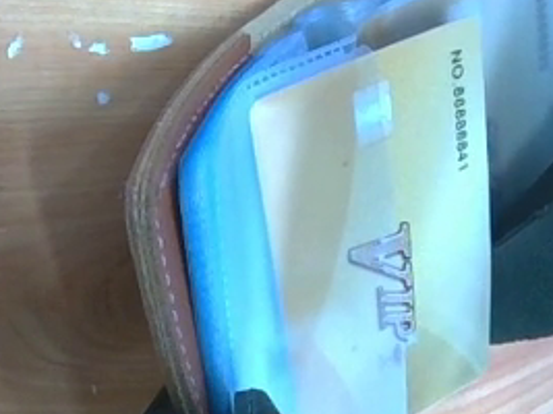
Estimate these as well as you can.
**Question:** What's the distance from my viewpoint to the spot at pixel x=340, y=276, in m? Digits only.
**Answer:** 0.167

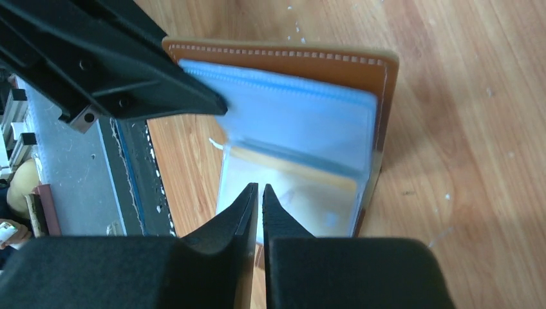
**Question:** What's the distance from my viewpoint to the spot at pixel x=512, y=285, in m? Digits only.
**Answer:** 0.120

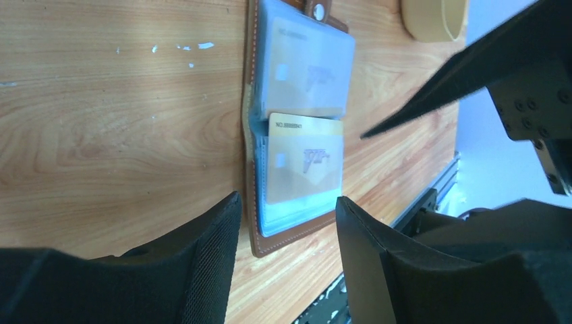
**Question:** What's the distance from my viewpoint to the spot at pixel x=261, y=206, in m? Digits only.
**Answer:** 0.168

